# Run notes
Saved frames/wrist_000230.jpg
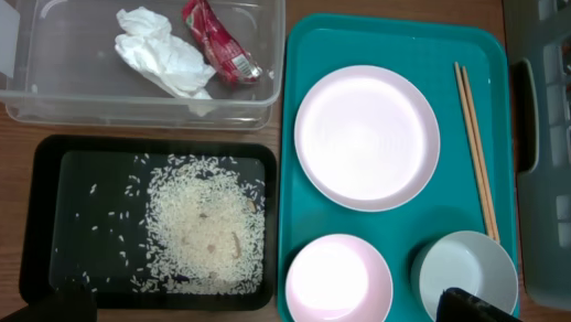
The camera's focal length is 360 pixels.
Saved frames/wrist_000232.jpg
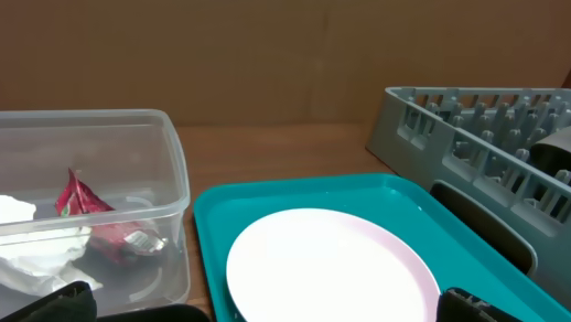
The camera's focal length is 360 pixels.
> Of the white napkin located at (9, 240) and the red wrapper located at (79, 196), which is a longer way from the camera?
It would be the red wrapper.
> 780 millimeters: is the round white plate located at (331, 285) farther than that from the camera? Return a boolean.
False
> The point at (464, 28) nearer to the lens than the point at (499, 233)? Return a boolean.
False
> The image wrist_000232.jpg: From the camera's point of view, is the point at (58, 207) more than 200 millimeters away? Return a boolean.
True
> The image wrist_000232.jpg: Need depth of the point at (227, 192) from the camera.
The point at (227, 192) sits about 422 millimeters away.
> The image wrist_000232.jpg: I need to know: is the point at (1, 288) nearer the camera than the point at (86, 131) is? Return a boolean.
True
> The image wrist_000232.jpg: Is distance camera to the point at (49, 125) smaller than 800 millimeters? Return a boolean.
True
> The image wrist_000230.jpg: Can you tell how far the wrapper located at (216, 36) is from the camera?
443 millimeters.
